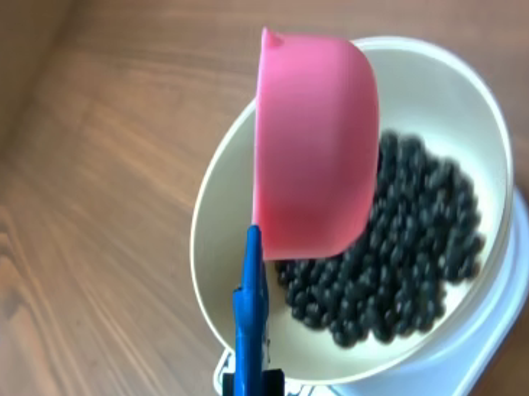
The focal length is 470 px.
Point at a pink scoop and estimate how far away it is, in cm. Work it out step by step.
Pixel: (317, 130)
Edges: (314, 256), (319, 36)
Span in the image = sqrt((319 - 314)**2 + (256 - 36)**2) = 220 px
True span ~ 6.7 cm
Distance from the camera = focal length * true span / span in the image = 470 * 6.7 / 220 = 14.3 cm
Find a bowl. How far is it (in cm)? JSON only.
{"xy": [437, 99], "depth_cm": 22.4}
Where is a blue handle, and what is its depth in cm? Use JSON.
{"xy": [250, 297], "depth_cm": 9.5}
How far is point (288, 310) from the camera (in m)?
0.28
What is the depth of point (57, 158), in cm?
67.1
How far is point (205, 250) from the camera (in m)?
0.27
